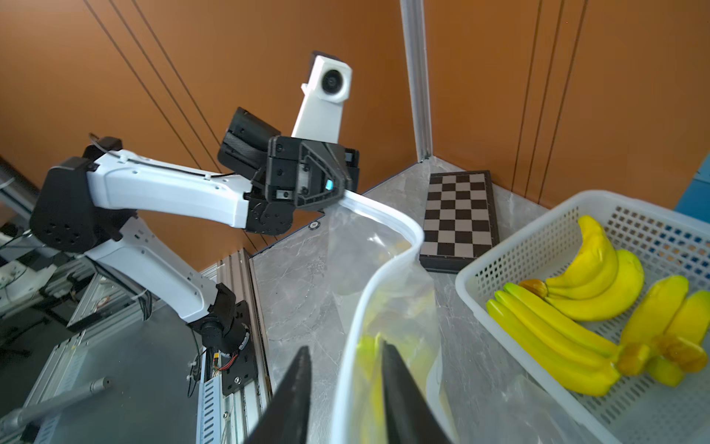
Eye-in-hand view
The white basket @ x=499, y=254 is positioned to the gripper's right.
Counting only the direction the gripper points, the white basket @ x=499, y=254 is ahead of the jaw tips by 30 cm.
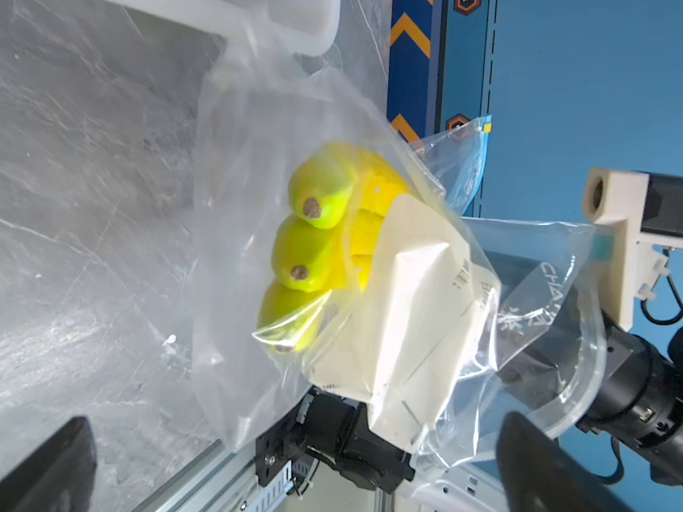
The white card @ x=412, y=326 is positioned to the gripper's right.
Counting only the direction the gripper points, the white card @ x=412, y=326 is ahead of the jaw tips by 7 cm.
